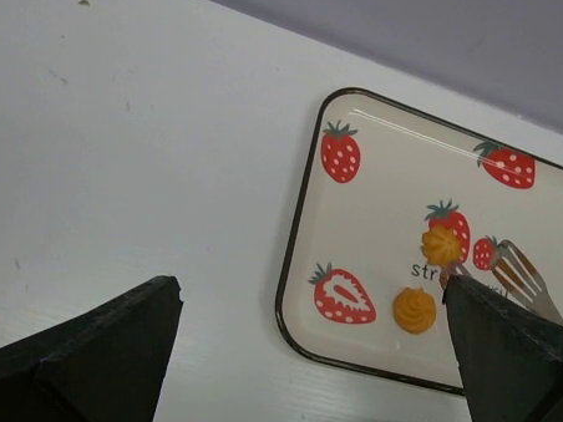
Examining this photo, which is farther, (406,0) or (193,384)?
(406,0)

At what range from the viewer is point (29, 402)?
0.260ft

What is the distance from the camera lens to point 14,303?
365 mm

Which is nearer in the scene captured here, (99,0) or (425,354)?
(425,354)

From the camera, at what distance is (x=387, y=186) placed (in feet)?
1.53

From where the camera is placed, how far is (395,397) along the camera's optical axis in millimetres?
402

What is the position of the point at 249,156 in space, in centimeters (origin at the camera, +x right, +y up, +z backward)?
(-2.7, 4.9, -44.4)

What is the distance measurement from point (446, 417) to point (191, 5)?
447 millimetres

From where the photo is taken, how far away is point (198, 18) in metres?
0.48

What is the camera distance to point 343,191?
17.84 inches

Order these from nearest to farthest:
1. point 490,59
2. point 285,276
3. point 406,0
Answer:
point 285,276 < point 406,0 < point 490,59

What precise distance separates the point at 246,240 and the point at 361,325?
12.4 cm

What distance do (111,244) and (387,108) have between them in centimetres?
28.7

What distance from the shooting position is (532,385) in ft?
0.27

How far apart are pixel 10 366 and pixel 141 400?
0.05 metres

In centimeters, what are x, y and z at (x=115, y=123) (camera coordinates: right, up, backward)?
(-13.8, 7.3, -42.6)

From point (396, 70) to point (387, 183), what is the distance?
5.28 inches

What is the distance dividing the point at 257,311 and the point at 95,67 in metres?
0.25

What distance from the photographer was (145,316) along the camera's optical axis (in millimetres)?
126

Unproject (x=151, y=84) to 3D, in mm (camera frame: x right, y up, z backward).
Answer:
(-113, 111, -445)

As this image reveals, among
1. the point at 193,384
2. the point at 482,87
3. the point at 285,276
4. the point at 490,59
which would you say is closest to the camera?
the point at 193,384

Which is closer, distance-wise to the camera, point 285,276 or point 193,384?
point 193,384

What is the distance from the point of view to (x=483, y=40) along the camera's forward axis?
18.12 inches
